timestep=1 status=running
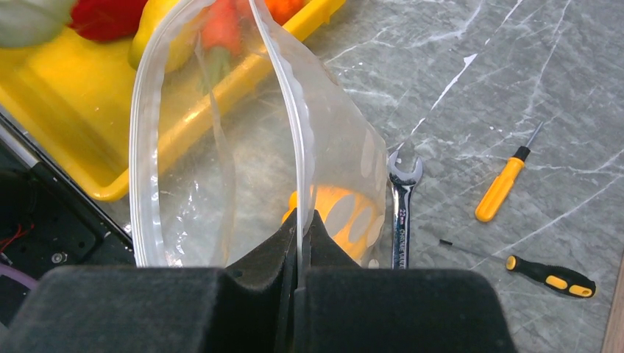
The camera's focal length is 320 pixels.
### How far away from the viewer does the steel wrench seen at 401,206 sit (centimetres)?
34.8 cm

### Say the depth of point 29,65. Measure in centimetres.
37.0 cm

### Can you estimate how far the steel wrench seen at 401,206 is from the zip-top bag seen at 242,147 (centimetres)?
18.8 cm

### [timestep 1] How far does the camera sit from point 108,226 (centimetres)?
33.5 cm

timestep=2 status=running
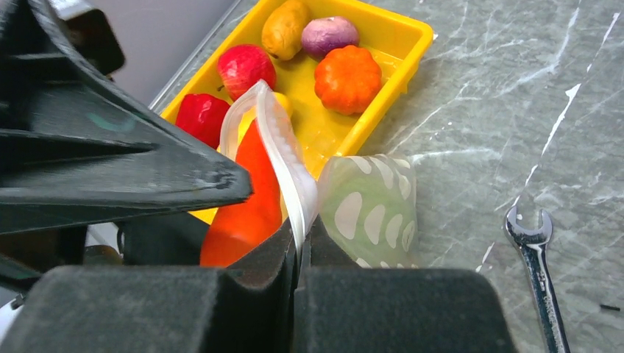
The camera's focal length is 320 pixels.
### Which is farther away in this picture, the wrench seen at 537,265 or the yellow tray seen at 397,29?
The yellow tray

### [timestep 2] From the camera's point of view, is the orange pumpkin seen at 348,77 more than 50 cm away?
Nope

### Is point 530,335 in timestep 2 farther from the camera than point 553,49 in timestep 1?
Nope

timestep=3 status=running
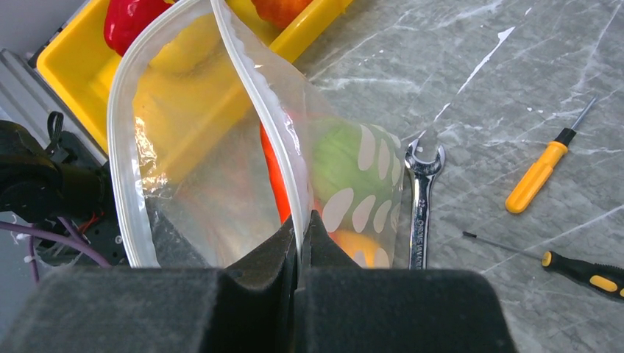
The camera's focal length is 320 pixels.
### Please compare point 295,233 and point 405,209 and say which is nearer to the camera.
Point 295,233

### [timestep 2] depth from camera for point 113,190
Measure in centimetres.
10.0 cm

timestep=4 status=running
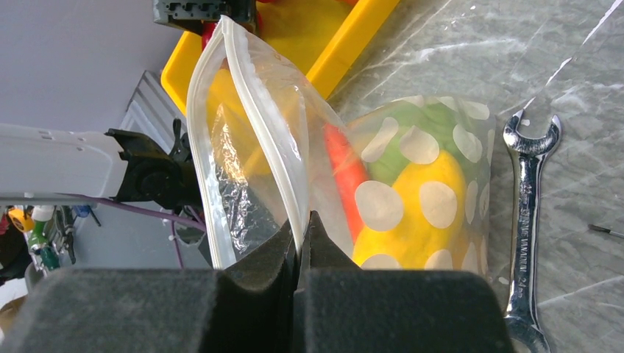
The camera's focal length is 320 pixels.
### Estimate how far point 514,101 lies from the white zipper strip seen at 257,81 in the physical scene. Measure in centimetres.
25.6 cm

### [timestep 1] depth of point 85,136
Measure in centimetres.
35.3 cm

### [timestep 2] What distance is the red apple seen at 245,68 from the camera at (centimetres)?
39.7 cm

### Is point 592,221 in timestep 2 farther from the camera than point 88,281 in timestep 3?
Yep

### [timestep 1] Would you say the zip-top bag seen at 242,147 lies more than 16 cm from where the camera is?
Yep

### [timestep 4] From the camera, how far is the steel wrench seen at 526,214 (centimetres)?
27.3 cm

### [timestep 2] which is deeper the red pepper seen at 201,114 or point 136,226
The red pepper seen at 201,114

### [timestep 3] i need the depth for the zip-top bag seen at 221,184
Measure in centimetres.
38.6 cm

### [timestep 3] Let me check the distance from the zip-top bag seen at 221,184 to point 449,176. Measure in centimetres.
26.1 cm

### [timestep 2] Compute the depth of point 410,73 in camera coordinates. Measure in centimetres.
39.0 cm

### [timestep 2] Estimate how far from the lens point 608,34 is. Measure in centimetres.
37.2 cm

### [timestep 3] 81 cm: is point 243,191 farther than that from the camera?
Nope

